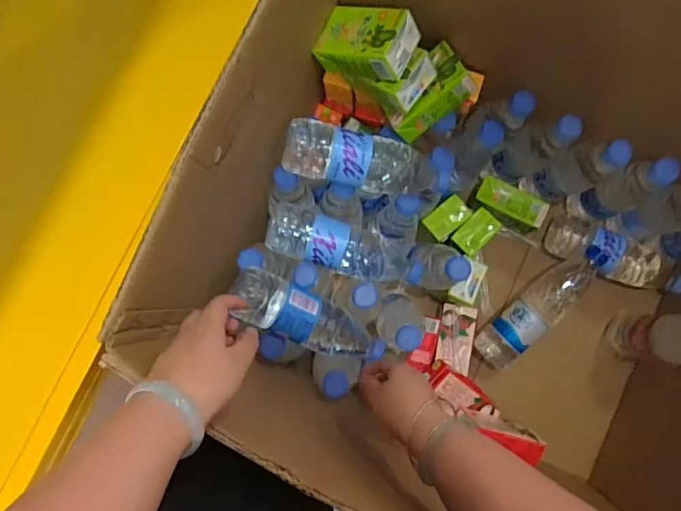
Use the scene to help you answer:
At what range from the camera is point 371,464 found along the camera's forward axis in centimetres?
49.8

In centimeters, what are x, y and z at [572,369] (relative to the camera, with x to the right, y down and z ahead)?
(38.9, 19.1, 85.3)

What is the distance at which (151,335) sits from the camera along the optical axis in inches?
18.77

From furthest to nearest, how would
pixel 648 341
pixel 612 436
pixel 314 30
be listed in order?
1. pixel 612 436
2. pixel 648 341
3. pixel 314 30

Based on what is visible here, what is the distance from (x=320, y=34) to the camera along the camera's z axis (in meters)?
0.601

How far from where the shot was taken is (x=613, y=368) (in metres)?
0.825

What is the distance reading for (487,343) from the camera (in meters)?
0.823

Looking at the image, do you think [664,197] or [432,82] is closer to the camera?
[432,82]

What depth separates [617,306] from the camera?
0.875 meters

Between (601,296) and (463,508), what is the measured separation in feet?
2.165

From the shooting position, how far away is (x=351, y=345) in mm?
656

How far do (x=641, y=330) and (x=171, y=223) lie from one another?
678mm

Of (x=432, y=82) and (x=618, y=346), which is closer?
(x=432, y=82)

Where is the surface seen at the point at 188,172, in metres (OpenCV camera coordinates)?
(-0.127, -0.070, 0.426)

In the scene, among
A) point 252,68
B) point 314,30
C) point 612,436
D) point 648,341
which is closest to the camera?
point 252,68

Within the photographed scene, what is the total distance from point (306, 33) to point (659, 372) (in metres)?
0.700

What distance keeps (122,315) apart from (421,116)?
41.3 centimetres

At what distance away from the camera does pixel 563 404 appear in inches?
33.62

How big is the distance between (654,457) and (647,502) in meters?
0.061

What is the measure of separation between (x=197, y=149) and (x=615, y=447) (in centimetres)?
76.3

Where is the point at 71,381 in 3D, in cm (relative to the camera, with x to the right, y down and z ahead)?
(-24.4, 11.4, 46.1)

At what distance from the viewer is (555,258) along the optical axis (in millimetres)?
812

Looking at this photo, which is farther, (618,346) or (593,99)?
(618,346)
